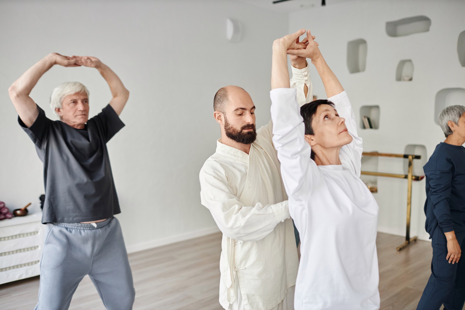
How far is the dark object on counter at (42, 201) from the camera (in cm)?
336.7
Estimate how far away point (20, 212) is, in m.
3.27
